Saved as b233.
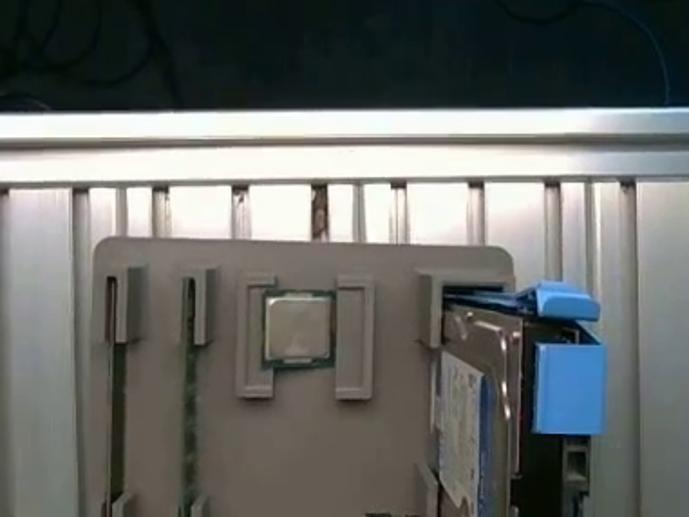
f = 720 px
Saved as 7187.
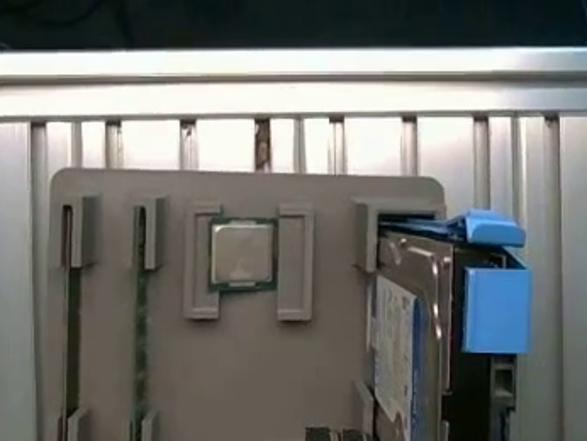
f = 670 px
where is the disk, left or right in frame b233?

right

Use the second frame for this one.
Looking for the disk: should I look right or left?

right

